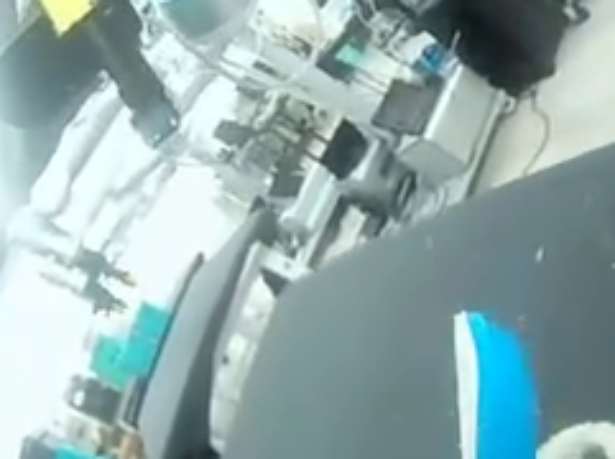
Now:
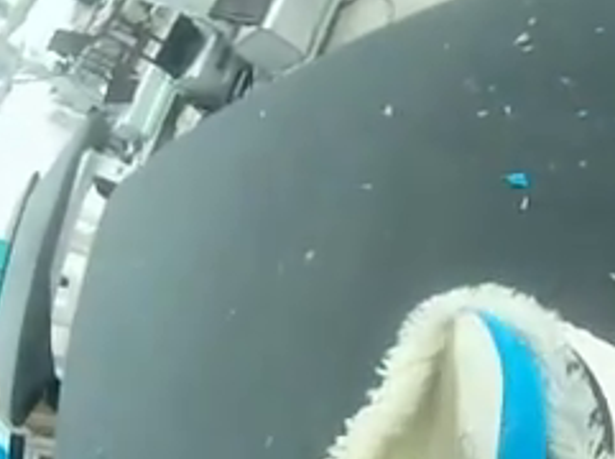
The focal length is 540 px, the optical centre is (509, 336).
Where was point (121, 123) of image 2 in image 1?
[286, 216]
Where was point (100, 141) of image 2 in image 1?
[268, 235]
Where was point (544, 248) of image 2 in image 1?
out of view
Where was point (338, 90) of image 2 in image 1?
[494, 231]
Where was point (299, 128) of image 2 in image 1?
[461, 262]
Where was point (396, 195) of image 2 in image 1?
[543, 334]
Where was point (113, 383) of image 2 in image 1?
out of view
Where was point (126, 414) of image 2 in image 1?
out of view
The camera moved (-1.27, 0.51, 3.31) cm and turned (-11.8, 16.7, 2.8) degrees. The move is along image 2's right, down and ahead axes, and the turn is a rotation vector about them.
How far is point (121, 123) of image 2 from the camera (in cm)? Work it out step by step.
In image 1: (286, 216)
Lens distortion: too large to triangulate
Depth ~ 224.3 cm
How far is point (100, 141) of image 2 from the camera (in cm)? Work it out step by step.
In image 1: (268, 235)
Lens distortion: too large to triangulate
Depth ~ 87.4 cm
